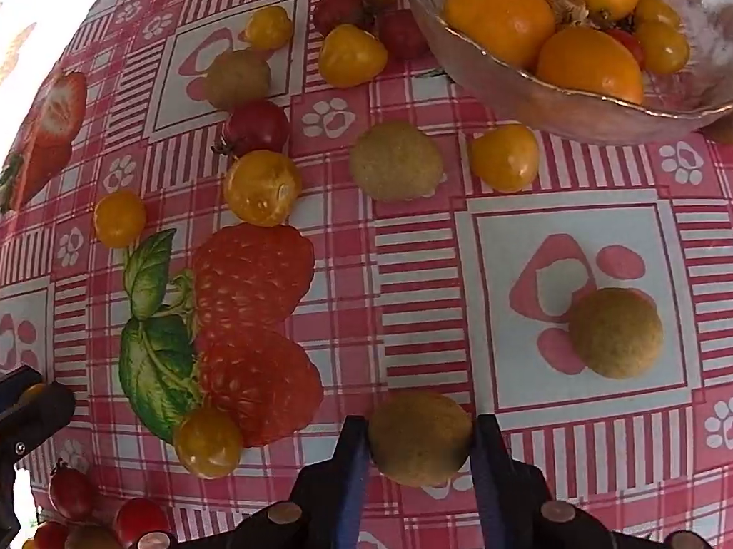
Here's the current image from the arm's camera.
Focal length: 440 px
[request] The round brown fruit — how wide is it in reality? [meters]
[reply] About 0.027 metres.
